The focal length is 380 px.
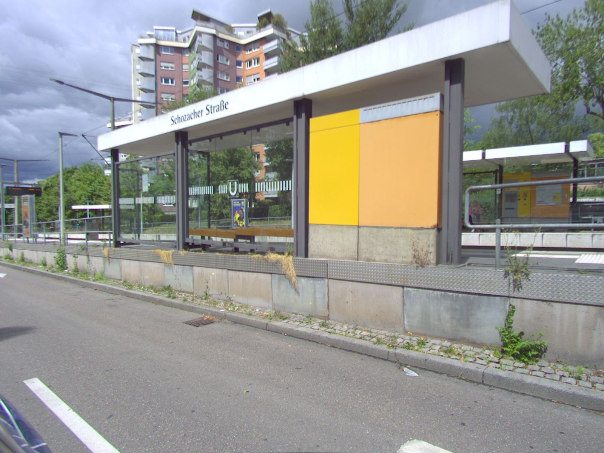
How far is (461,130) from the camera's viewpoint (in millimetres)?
4199

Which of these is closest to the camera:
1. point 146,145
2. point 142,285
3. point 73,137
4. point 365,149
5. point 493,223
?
point 493,223

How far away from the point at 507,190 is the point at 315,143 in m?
2.67

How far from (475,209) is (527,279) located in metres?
0.91

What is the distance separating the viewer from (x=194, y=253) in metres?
7.98

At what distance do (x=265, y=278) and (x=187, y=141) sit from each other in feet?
12.0

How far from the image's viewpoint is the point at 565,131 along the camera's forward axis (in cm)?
2914

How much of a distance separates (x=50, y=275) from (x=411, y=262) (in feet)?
41.5

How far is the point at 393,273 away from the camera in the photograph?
15.5ft

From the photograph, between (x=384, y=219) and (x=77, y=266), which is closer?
(x=384, y=219)

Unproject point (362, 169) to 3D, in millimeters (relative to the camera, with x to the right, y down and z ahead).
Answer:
(817, -745, 5048)

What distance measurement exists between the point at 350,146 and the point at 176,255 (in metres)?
4.83

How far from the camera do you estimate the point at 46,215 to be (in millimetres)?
79776

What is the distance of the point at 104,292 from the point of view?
30.6 ft

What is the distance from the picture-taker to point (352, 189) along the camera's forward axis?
517 cm

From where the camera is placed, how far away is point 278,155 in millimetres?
37736

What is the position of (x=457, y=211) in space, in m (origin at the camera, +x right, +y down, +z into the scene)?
(1.77, -0.16, 4.25)

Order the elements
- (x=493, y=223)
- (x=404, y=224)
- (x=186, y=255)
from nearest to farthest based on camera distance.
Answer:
(x=493, y=223) < (x=404, y=224) < (x=186, y=255)

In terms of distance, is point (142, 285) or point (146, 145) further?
point (146, 145)

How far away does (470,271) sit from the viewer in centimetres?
409

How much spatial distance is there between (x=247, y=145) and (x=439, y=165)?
6.44 meters

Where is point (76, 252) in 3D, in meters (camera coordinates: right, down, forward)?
(-7.49, 0.83, 12.59)

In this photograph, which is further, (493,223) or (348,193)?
(348,193)
